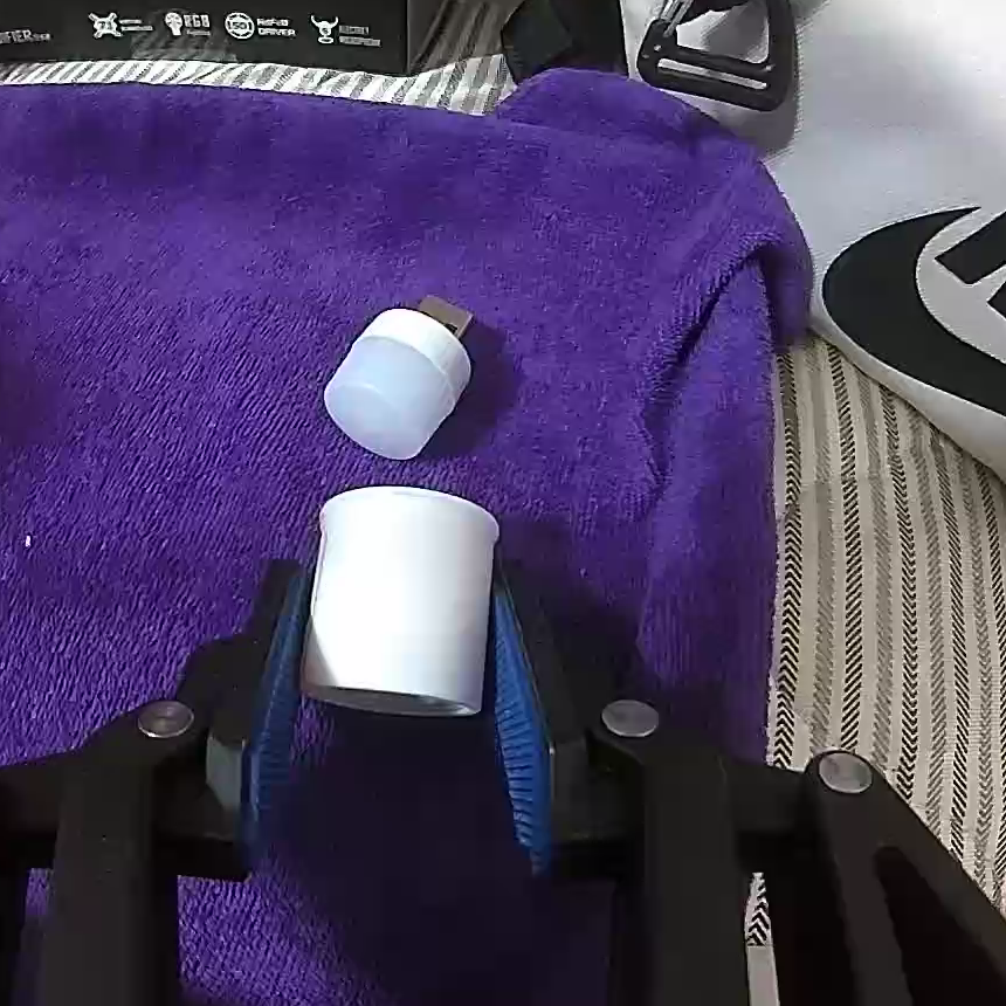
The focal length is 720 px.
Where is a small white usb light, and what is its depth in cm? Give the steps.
Location: (402, 381)
Edges: (352, 342), (455, 406)
Apparent size = sqrt((455 - 352)^2 + (406 - 342)^2) = 121 px
Real size: about 2.3 cm
Depth = focal length * real size / apparent size = 720 * 2.3 / 121 = 13.7 cm
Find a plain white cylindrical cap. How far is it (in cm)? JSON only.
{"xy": [402, 600], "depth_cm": 10.3}
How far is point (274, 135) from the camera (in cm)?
17.1
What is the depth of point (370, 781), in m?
0.108
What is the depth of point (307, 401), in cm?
15.3
